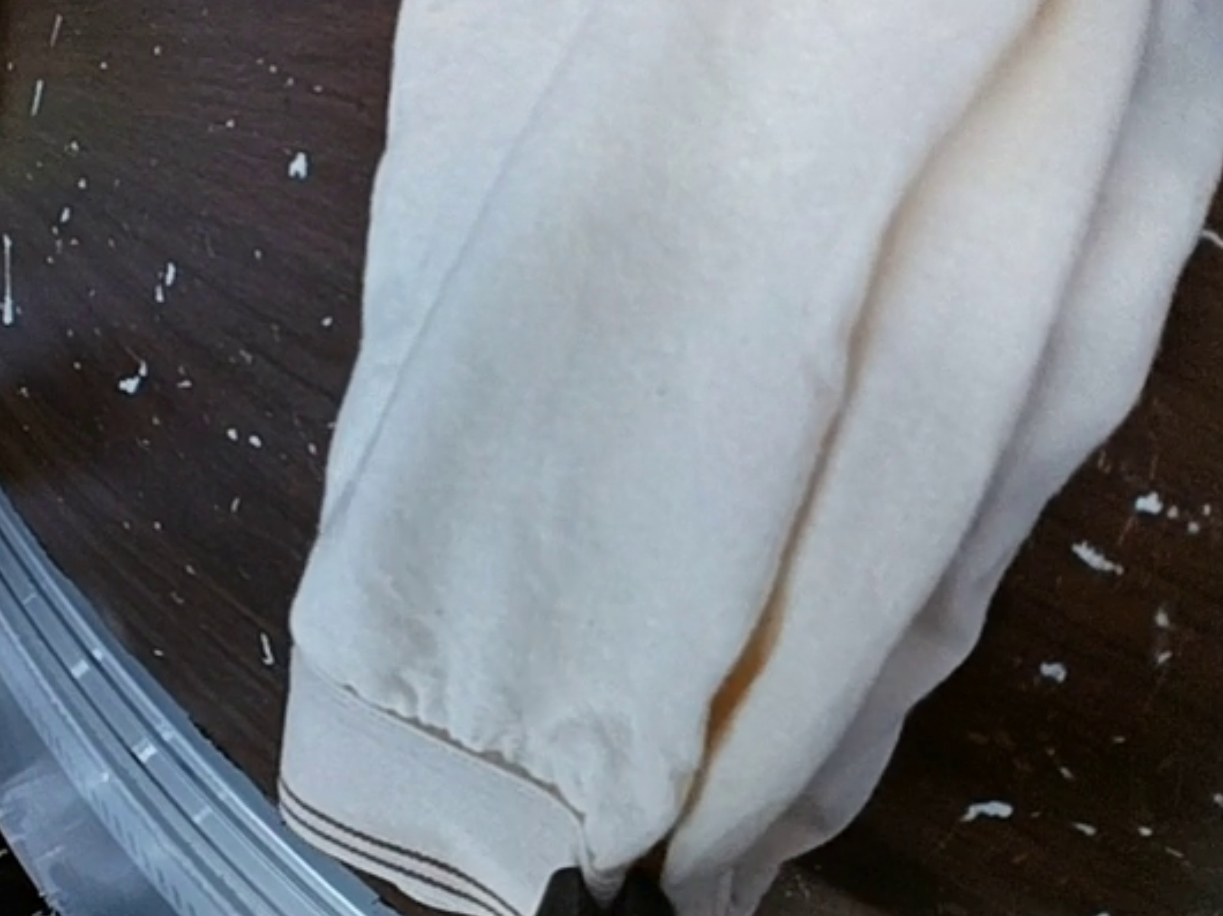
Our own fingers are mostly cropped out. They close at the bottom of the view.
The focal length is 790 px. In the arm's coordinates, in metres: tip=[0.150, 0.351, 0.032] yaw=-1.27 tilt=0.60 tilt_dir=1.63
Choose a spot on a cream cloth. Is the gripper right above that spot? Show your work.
Cream cloth: at (783, 243)
Going straight down, the gripper lands at: (683, 814)
Error right in the picture ≈ 0.017 m
Error up in the picture ≈ 0.079 m
Picture right, in the arm's axes = (cos(yaw), sin(yaw)) = (cos(-1.27), sin(-1.27)) = (0.296, -0.955)
Picture up, in the arm's axes = (-sin(yaw), cos(yaw)) = (0.955, 0.296)
Move = error right × picture right + error up × picture up = 0.017 × (0.296, -0.955) + 0.079 × (0.955, 0.296) = (0.080, 0.007) m
New position = tip + move = (0.150, 0.351) + (0.080, 0.007) = (0.230, 0.358) m
Distance to move = √(0.080² + 0.007²) = 0.080 m
Lined up (within 0.02 m)? 0.080 ≥ 0.02, so no
